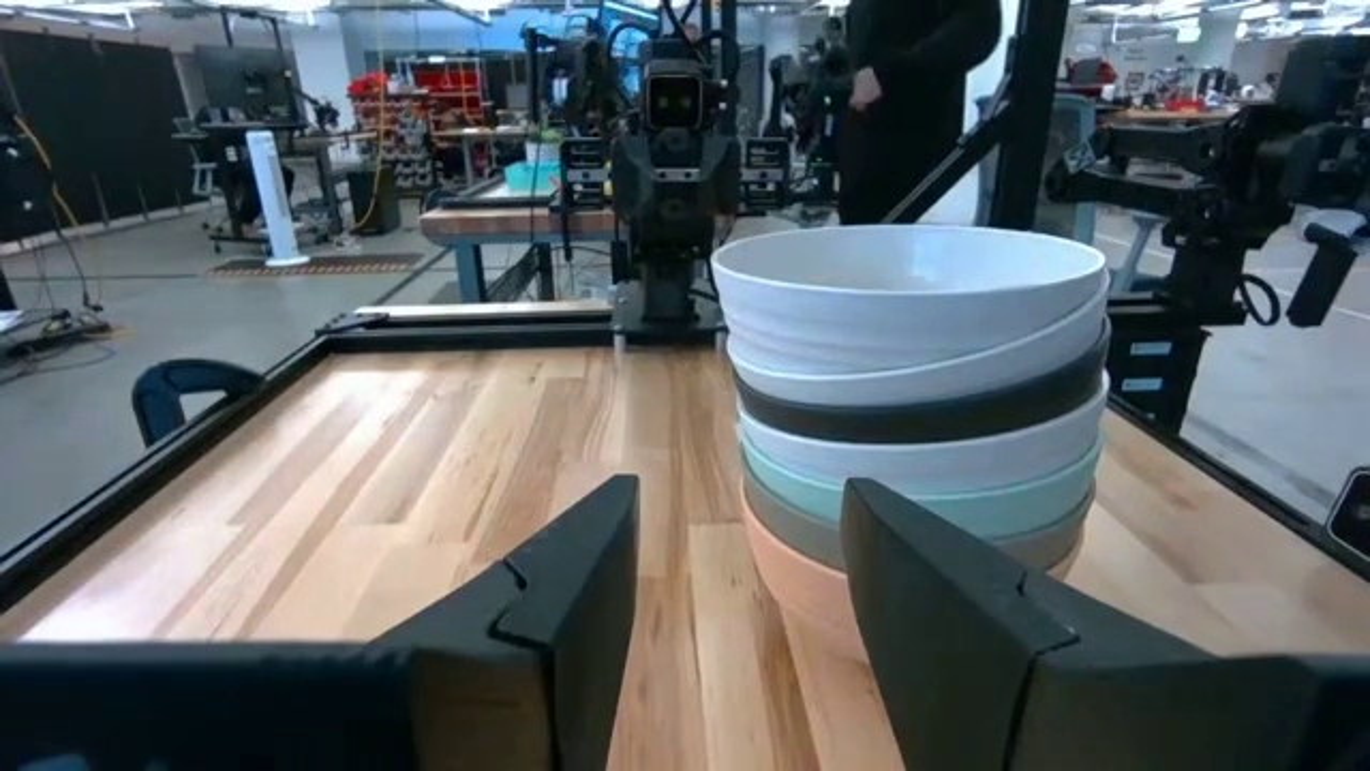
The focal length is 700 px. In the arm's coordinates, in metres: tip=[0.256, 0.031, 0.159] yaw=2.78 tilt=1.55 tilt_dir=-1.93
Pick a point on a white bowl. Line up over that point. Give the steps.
White bowl: at (872, 298)
Spot straight below the gripper: below the picture
Error right in the picture ≈ 0.047 m
Error up in the picture ≈ 0.119 m
Picture right, in the arm's axes = (cos(yaw), sin(yaw)) = (cos(2.78), sin(2.78)) = (-0.935, 0.354)
Picture up, in the arm's axes = (-sin(yaw), cos(yaw)) = (-0.354, -0.935)
Move = error right · picture right + error up · picture up = 0.047 · (-0.935, 0.354) + 0.119 · (-0.354, -0.935) = (-0.086, -0.095) m
New position = tip + move = (0.256, 0.031) + (-0.086, -0.095) = (0.170, -0.064) m
Length of the move = √((-0.086)² + (-0.095)²) = 0.128 m
Lined up already (within 0.02 m)? 0.128 ≥ 0.02, so no
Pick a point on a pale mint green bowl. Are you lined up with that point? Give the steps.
Pale mint green bowl: at (1000, 512)
Spot straight below the gripper: below the picture
Error right in the picture ≈ 0.098 m
Error up in the picture ≈ 0.117 m
Picture right, in the arm's axes = (cos(yaw), sin(yaw)) = (cos(2.78), sin(2.78)) = (-0.935, 0.354)
Picture up, in the arm's axes = (-sin(yaw), cos(yaw)) = (-0.354, -0.935)
Move = error right · picture right + error up · picture up = 0.098 · (-0.935, 0.354) + 0.117 · (-0.354, -0.935) = (-0.133, -0.075) m
New position = tip + move = (0.256, 0.031) + (-0.133, -0.075) = (0.123, -0.044) m
Length of the move = √((-0.133)² + (-0.075)²) = 0.153 m
Lined up (within 0.02 m)? 0.153 ≥ 0.02, so no
